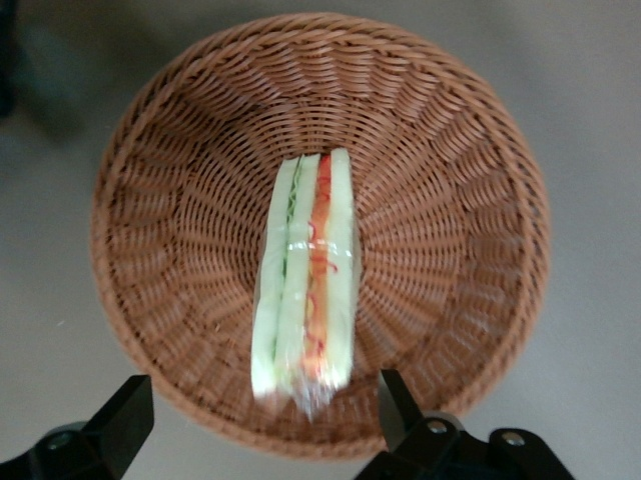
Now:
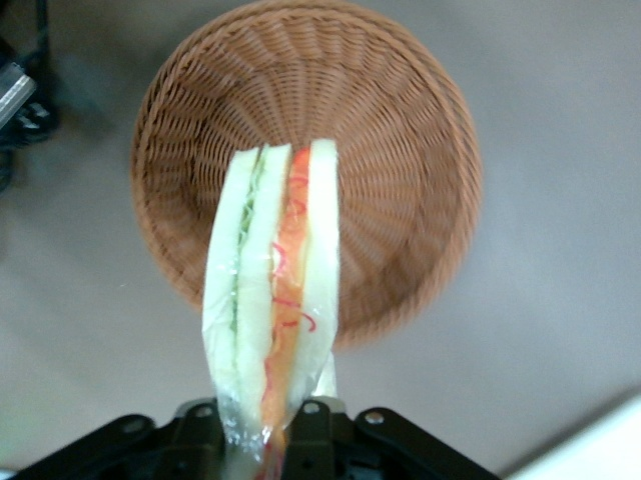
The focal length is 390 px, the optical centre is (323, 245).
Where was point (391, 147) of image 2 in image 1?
[432, 222]
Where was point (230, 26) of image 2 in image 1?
[264, 37]
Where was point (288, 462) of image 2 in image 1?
on the gripper
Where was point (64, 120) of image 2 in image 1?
[21, 106]
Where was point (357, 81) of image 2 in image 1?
[407, 135]
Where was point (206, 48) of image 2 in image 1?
[226, 58]
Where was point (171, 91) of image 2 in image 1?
[169, 103]
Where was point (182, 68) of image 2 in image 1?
[189, 77]
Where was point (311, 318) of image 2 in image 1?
moved
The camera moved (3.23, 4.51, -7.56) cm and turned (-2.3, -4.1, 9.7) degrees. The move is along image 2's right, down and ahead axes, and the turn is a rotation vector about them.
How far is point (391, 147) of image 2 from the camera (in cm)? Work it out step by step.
Match in image 1: (432, 222)
Lens distortion: small
Corrected for the turn = (432, 222) rotated by (2.3, 4.1, -9.7) degrees = (456, 185)
Parallax in x = 456 − 391 = 65 px
Pixels from centre = 456 − 323 = 133 px
Depth = (focal length × move right − pixels from centre × move ahead) / parallax = (390 × 3.23 − 133 × (-7.56)) / 65 = (1259.7 − (-1005.48)) / 65 = 2265.18 / 65 = 34.8 cm
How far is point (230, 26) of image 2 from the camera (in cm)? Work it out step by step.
Match in image 1: (264, 37)
Lens distortion: small
Corrected for the turn = (264, 37) rotated by (2.3, 4.1, -9.7) degrees = (255, 30)
Parallax in x = 255 − 230 = 25 px
Pixels from centre = 255 − 323 = -68 px
Depth = (focal length × move right − pixels from centre × move ahead) / parallax = (390 × 3.23 − (-68) × (-7.56)) / 25 = (1259.7 − 514.08) / 25 = 745.62 / 25 = 29.8 cm
